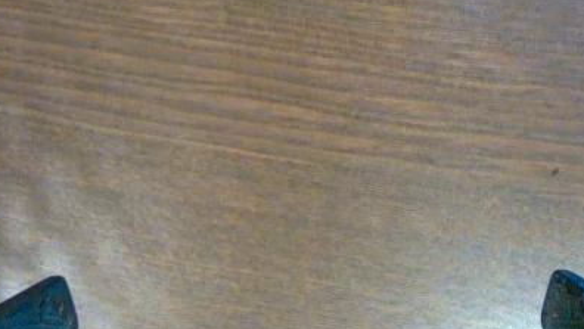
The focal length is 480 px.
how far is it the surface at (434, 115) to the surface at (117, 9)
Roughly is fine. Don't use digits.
five inches
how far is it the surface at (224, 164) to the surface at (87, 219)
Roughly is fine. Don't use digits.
three inches
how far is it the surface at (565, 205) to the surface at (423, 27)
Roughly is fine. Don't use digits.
four inches
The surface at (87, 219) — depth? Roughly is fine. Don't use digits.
nine inches
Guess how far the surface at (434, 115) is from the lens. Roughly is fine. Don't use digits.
seven inches
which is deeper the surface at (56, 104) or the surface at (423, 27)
the surface at (56, 104)
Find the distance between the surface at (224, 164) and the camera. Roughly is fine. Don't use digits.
eight inches
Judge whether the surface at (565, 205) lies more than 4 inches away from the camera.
yes
